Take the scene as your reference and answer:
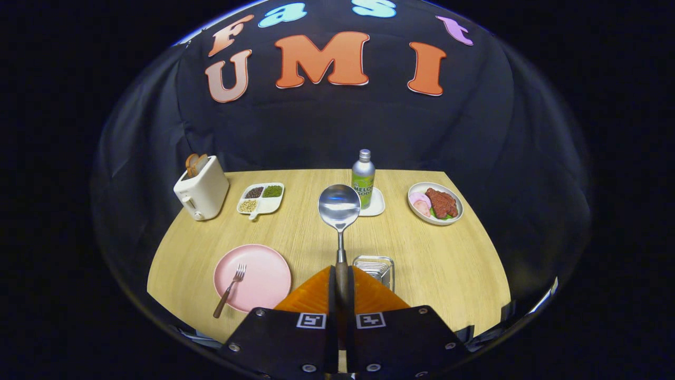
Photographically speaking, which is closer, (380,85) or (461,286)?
(461,286)

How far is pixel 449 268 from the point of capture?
0.322 m

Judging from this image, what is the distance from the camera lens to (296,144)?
2.310 ft

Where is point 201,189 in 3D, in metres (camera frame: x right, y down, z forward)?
(-0.427, -0.028, 0.400)

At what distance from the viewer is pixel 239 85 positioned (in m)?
0.480

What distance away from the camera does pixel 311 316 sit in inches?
2.46

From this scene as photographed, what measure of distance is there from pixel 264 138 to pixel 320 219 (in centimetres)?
52.5

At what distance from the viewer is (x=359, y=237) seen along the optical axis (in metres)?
0.426

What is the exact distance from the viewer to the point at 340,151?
0.707 m

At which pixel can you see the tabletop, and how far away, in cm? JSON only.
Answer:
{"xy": [448, 258], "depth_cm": 34.4}

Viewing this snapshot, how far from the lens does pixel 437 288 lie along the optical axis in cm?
28.6

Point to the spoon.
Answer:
(339,208)

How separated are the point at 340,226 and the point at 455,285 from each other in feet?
1.166

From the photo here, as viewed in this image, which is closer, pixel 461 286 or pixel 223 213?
pixel 461 286

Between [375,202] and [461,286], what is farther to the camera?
[375,202]

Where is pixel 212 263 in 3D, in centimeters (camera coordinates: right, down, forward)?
(-35.4, 20.9, 34.2)

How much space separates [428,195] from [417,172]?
18.8 centimetres

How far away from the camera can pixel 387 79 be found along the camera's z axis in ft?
1.488
